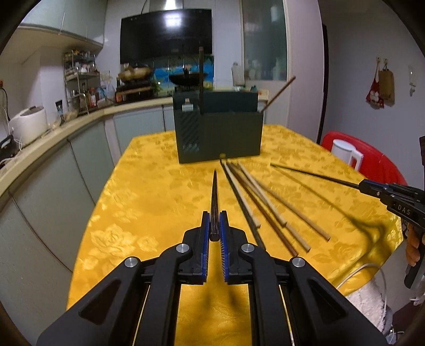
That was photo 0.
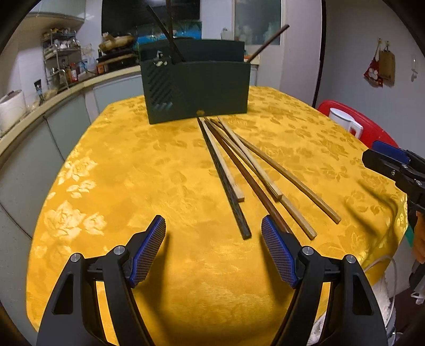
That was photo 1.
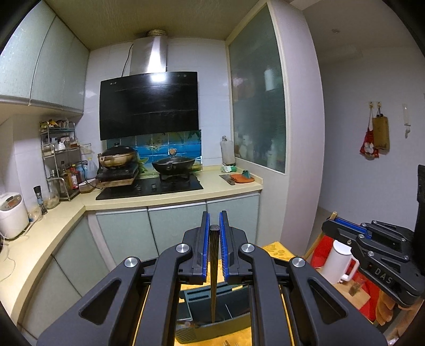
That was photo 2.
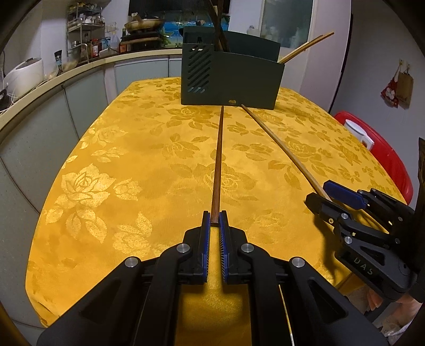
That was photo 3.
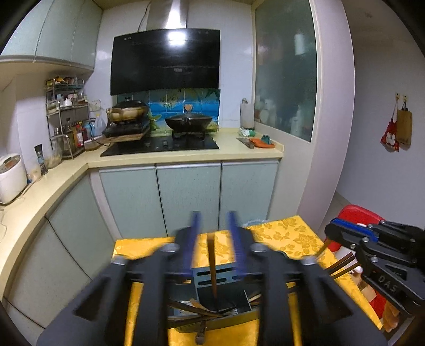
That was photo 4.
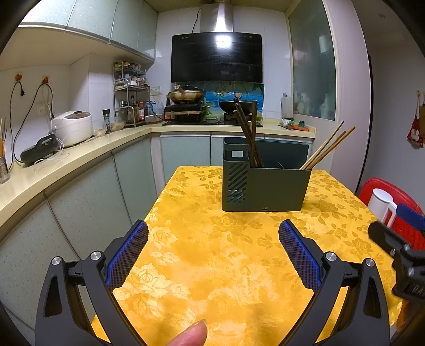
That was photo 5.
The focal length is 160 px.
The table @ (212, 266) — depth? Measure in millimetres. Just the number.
243
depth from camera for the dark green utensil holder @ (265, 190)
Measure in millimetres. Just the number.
357
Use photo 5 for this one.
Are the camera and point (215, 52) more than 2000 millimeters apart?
no
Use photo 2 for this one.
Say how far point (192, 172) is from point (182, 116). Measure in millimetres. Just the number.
506
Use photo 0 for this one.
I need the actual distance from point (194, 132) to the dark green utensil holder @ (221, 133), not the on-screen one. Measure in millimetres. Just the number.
60
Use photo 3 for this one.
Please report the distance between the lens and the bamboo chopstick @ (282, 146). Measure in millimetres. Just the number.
224
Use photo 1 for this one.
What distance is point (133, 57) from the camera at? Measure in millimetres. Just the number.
836
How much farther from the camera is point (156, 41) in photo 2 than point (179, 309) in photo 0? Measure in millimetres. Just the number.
898
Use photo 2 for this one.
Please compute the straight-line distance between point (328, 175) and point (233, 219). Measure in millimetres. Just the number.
1684
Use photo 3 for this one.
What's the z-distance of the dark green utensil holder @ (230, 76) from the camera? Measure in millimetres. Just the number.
272
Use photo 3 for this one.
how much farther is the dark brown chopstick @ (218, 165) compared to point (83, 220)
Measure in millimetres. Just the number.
68
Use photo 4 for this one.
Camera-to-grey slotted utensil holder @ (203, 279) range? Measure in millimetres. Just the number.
199
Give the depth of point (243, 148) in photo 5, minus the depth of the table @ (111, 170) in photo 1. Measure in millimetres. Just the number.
126
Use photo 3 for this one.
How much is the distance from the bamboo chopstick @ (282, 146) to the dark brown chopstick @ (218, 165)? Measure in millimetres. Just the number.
110
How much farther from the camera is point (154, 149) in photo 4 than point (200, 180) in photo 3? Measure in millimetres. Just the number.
765
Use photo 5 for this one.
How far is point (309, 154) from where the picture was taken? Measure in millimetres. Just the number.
1059
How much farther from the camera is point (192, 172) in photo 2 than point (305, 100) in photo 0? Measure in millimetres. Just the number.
634
